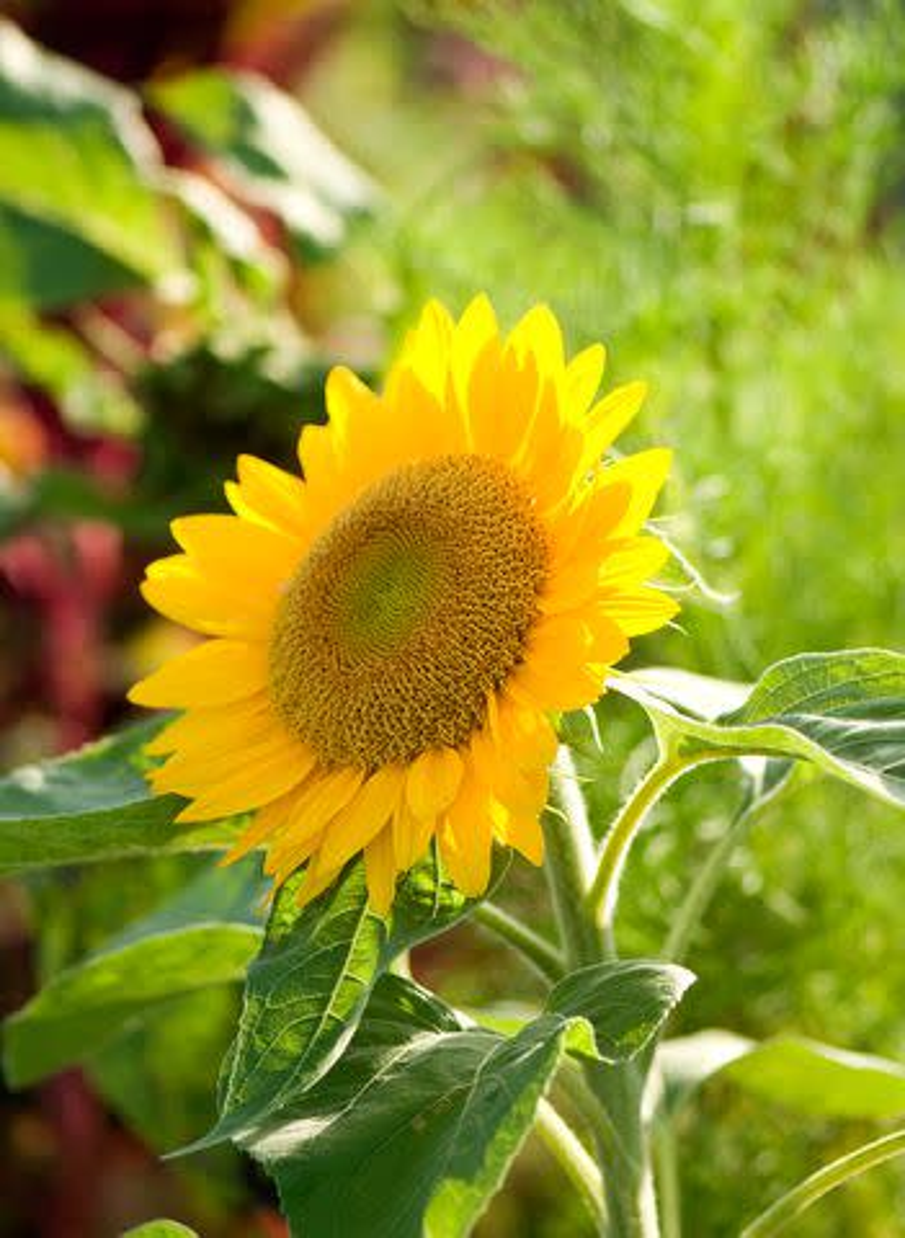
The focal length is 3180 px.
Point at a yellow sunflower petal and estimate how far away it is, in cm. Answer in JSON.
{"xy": [230, 767], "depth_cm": 75.4}
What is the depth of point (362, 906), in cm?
73.0
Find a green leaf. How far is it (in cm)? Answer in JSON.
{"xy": [318, 986], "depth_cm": 70.8}
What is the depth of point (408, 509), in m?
0.771
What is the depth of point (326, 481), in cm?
80.8
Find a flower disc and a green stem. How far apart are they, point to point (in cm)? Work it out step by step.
Flower disc: at (408, 612), depth ≈ 76.6 cm
Green stem: at (571, 865), depth ≈ 76.3 cm
Difference in the image plane ≈ 7.2 cm
Depth difference = 76.6 − 76.3 = 0.3 cm
Straight-line distance = √(difference in the image plane² + depth difference²) = √(7.2² + 0.3²) = 7.2 cm
